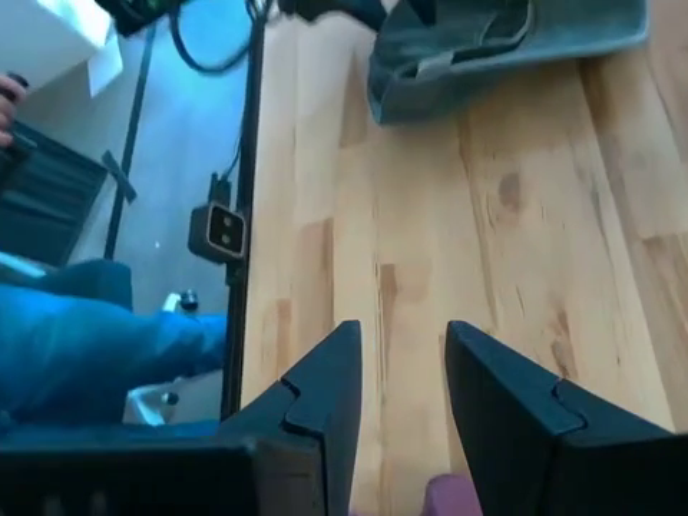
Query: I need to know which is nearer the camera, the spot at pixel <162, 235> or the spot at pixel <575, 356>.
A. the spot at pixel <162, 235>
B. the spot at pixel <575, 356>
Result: B
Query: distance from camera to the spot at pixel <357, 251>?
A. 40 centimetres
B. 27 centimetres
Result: A
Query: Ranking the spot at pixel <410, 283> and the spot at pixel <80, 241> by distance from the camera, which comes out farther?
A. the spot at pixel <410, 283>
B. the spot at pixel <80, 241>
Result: B
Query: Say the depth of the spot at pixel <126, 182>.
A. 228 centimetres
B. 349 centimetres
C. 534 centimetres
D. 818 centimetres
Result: A
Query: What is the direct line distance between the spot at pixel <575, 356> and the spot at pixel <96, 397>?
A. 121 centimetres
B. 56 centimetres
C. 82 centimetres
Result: C
